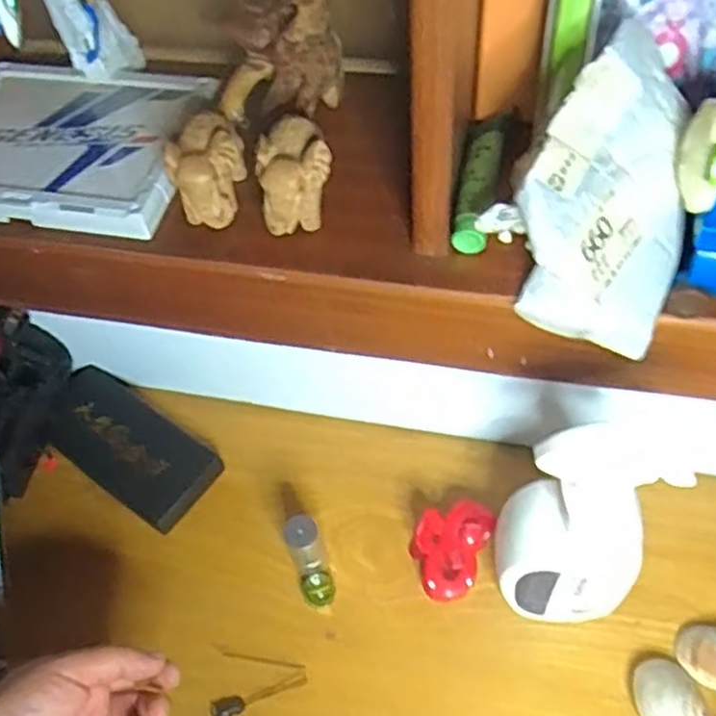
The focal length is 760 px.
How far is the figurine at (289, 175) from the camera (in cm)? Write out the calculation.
Edges: (288, 114), (304, 231)
Actual size: about 7.6 cm
Size in pixels = sqrt((304 - 288)^2 + (231 - 114)^2) = 118 px
Distance = focal length * actual size / size in pixels = 760 * 7.6 / 118 = 48.9 cm
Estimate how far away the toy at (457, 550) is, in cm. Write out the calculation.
Edges: (455, 501), (455, 599)
Actual size: about 7.2 cm
Size in pixels = 599 - 501 = 98 px
Distance = focal length * actual size / size in pixels = 760 * 7.2 / 98 = 55.8 cm
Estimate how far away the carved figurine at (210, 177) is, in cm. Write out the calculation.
Edges: (207, 109), (207, 228)
Actual size: about 7.8 cm
Size in pixels = 228 - 109 = 119 px
Distance = focal length * actual size / size in pixels = 760 * 7.8 / 119 = 49.8 cm
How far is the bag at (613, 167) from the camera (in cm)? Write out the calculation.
Edges: (644, 23), (544, 330)
Actual size: about 17.2 cm
Size in pixels = sqrt((644 - 544)^2 + (330 - 23)^2) = 323 px
Distance = focal length * actual size / size in pixels = 760 * 17.2 / 323 = 40.5 cm
